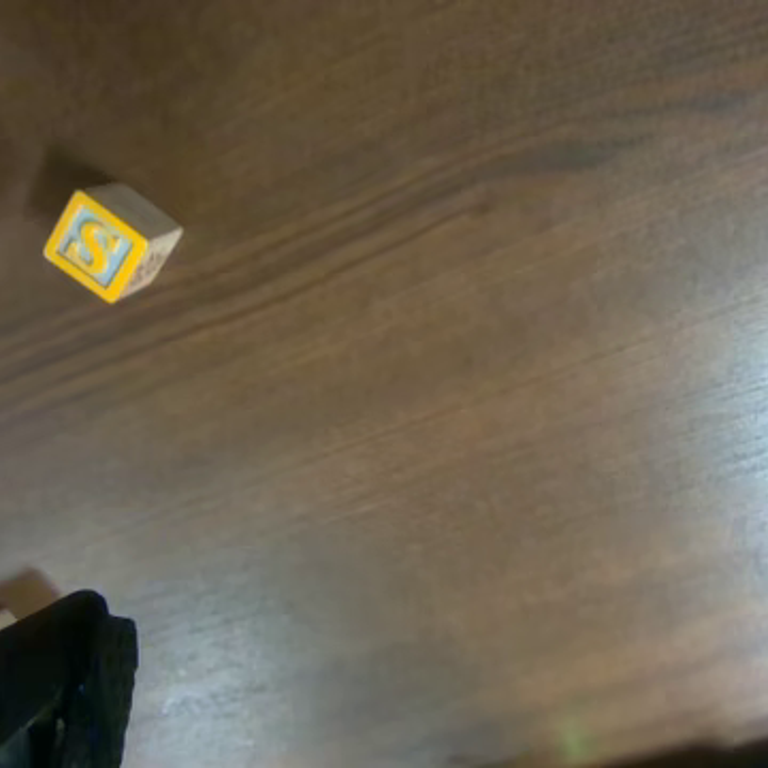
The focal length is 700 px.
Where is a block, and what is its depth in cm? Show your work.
Location: (116, 235)
Edge pixels: (82, 282), (141, 197)
Span in the image = sqrt((141 - 82)^2 + (282 - 197)^2) = 103 px
Physical span ≈ 3.9 cm
Distance = focal length * physical span / span in the image = 700 * 3.9 / 103 = 26.5 cm
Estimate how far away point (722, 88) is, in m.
0.248
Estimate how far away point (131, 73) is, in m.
0.258
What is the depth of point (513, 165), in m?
0.262
